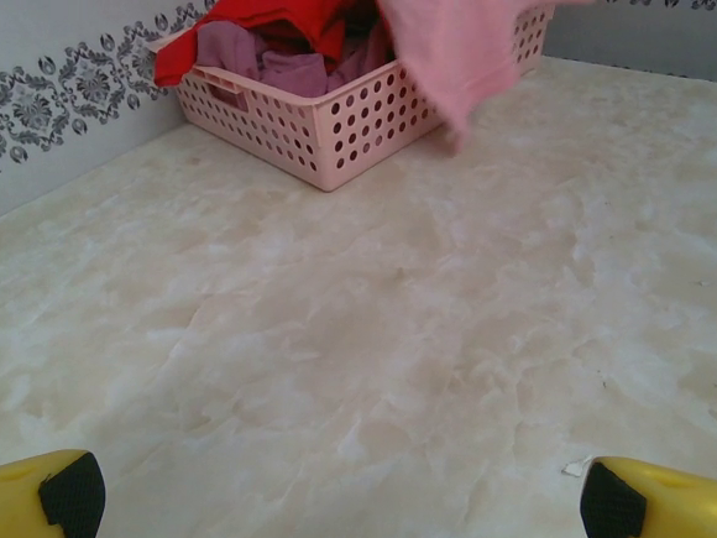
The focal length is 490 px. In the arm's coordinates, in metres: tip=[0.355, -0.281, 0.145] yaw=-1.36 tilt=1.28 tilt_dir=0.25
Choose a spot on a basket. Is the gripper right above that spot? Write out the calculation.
Basket: at (326, 139)
Where the gripper would land: below the image
Error right in the image ≈ -0.018 m
Error up in the image ≈ 0.299 m
Image right, in the arm's axes = (cos(yaw), sin(yaw)) = (cos(-1.36), sin(-1.36)) = (0.209, -0.978)
Image up, in the arm's axes = (-sin(yaw), cos(yaw)) = (0.978, 0.209)
Move = error right * image right + error up * image up = -0.018 * (0.209, -0.978) + 0.299 * (0.978, 0.209) = (0.289, 0.080) m
Target = tip + move = (0.355, -0.281) + (0.289, 0.080) = (0.644, -0.201) m
Length of the move = sqrt(0.289^2 + 0.080^2) = 0.300 m
Lined up (within 0.02 m)? 0.300 >= 0.02, so no
